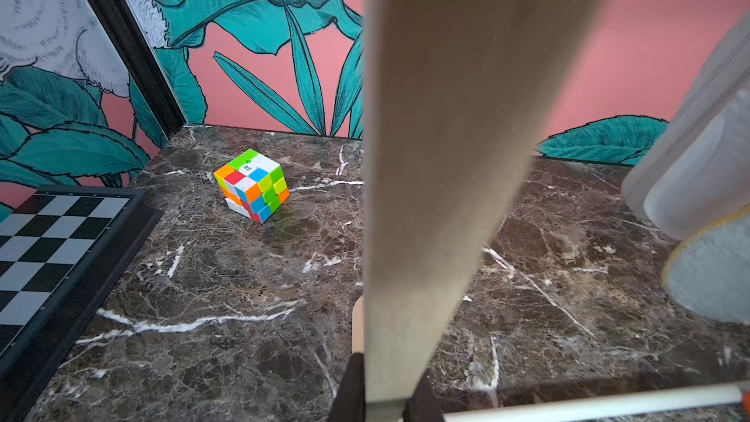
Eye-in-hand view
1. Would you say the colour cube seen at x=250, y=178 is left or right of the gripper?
It's left for the colour cube seen at x=250, y=178.
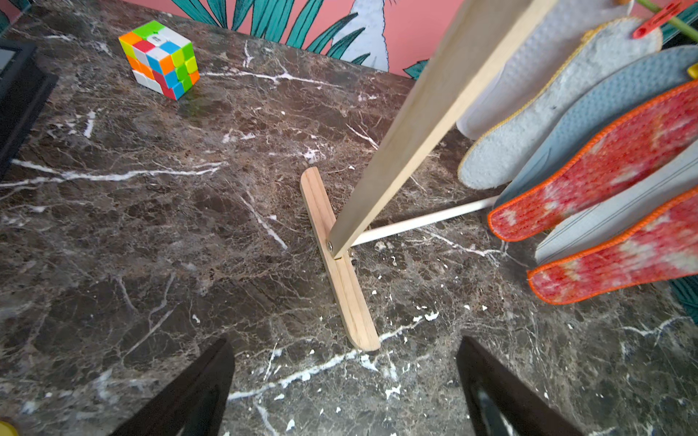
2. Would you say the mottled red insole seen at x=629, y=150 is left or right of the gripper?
It's right for the mottled red insole seen at x=629, y=150.
